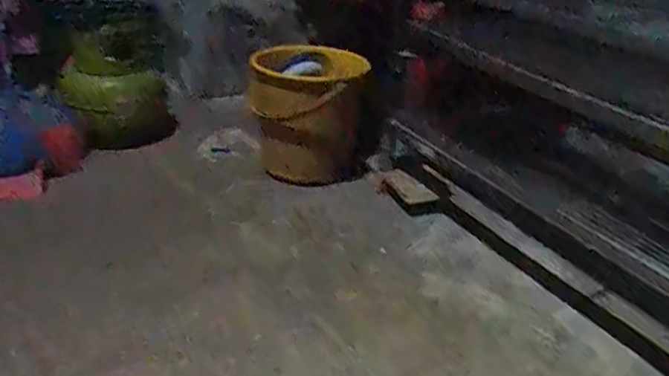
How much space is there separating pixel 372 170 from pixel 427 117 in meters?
0.187

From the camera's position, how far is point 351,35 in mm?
1253

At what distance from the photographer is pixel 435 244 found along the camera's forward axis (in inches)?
45.85

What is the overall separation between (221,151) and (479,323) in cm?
62.6

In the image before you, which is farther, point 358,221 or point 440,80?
point 440,80

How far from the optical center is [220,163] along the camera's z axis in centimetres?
122.4

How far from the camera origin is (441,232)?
1208 millimetres

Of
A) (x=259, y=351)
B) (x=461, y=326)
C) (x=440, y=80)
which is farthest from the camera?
(x=440, y=80)

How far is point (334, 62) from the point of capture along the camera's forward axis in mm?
1201

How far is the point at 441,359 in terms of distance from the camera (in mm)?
879

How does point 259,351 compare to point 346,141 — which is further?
point 346,141

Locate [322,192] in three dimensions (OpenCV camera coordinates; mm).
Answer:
(-23, 10, 1177)

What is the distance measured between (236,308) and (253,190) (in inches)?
10.95

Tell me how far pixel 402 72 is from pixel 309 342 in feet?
2.235

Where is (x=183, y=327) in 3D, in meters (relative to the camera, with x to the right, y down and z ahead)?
(-0.275, 0.254, 1.064)

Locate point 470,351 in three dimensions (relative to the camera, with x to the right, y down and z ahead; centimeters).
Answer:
(20.8, 24.9, 89.2)

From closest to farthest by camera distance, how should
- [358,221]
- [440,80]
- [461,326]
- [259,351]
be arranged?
[259,351] → [461,326] → [358,221] → [440,80]

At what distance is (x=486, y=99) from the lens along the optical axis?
4.223 feet

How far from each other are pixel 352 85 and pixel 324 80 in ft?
0.276

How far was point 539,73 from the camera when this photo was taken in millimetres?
1194

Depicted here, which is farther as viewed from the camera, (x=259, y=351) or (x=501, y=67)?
(x=501, y=67)

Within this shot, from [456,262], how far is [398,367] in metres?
0.333

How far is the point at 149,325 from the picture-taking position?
3.376 ft
